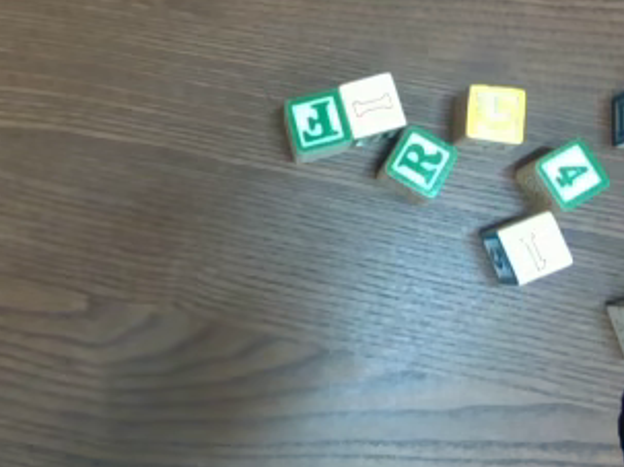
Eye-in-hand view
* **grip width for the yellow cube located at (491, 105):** 3.5 cm
